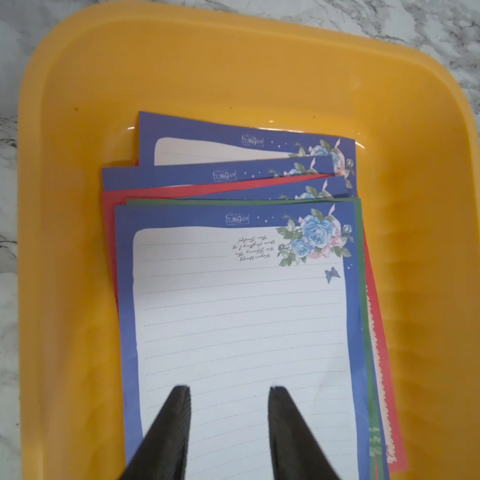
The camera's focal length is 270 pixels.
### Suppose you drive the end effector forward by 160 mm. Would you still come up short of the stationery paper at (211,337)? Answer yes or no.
no

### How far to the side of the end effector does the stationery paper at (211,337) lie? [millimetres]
left 11 mm

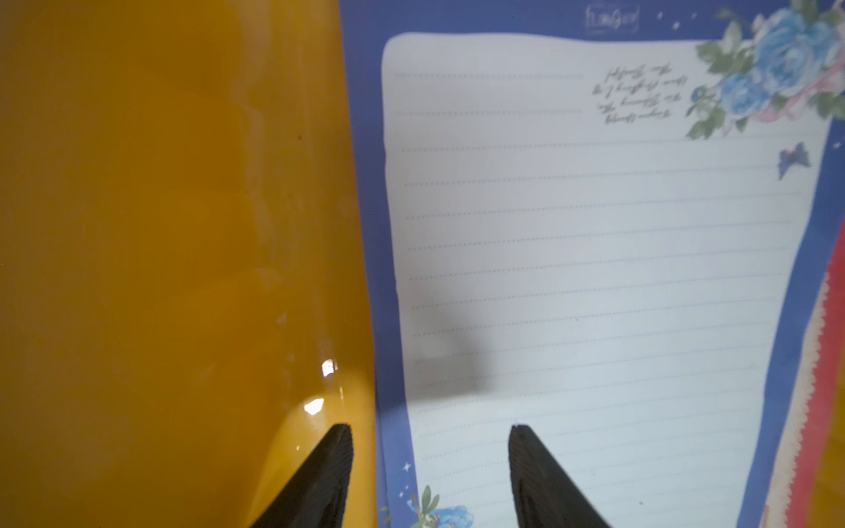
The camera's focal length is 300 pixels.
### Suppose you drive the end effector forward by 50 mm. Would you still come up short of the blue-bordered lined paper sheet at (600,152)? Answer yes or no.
no

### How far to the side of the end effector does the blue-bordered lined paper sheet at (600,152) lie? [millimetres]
right 56 mm

